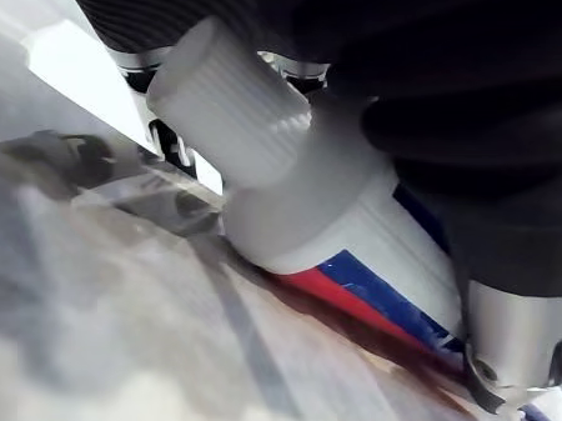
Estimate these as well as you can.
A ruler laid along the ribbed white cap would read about 3.3 cm.
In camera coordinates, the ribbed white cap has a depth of 7.4 cm.
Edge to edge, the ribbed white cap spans 2.3 cm.
